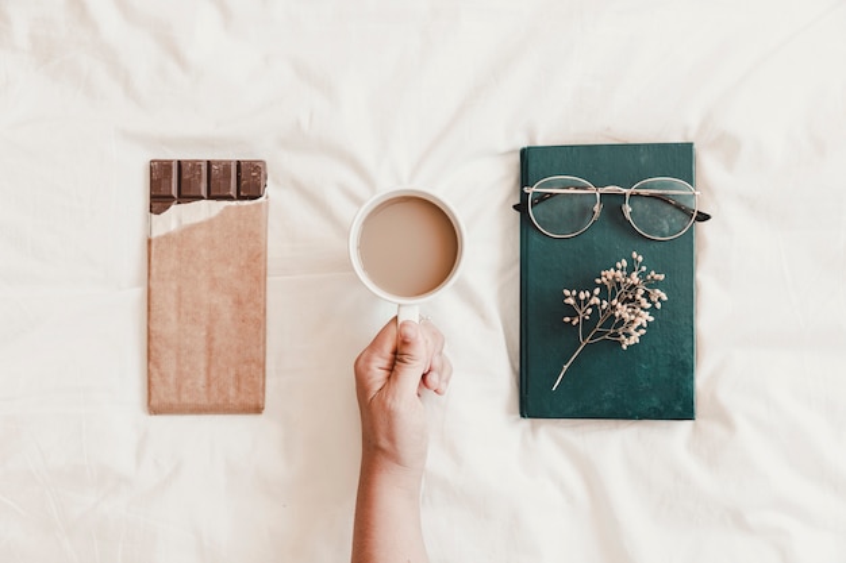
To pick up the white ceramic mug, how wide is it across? The white ceramic mug: about 8.3 cm.
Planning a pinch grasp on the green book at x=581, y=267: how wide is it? Something like 13.0 cm.
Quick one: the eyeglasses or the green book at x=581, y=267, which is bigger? Probably the green book.
